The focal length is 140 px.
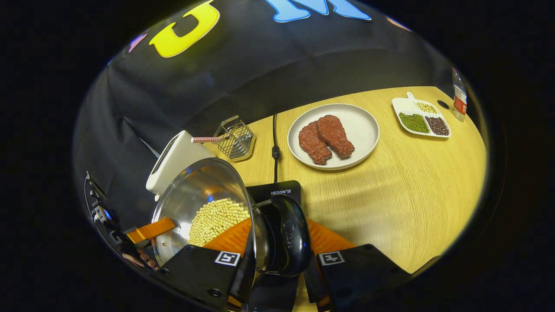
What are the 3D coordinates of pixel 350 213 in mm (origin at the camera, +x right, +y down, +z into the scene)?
(114, 98, 185)

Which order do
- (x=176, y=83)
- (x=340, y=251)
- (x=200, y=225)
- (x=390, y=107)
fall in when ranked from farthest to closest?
(x=176, y=83) → (x=390, y=107) → (x=200, y=225) → (x=340, y=251)

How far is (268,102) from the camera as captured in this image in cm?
44.8

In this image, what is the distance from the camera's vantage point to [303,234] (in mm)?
83

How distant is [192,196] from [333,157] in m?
0.29

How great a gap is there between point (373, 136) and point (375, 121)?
3.9 centimetres

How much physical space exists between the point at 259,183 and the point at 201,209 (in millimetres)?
144

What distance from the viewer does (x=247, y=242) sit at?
3.42 inches

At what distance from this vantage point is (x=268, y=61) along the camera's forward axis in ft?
1.05

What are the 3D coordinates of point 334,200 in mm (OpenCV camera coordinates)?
(94, 79, 213)

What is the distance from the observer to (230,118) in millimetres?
378

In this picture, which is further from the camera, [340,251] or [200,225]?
[200,225]

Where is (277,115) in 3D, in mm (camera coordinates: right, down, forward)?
(-4, -176, 474)

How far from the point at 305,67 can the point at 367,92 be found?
239 millimetres

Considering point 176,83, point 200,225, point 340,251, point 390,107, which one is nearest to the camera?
point 340,251

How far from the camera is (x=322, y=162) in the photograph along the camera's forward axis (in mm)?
255

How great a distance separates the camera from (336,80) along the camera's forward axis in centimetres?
35.9

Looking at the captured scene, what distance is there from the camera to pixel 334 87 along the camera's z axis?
38.1cm

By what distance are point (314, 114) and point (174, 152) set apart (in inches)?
15.88

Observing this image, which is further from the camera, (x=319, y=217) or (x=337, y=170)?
(x=337, y=170)

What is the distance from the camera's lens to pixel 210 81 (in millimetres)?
362

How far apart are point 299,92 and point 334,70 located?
0.15m

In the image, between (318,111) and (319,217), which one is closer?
(319,217)
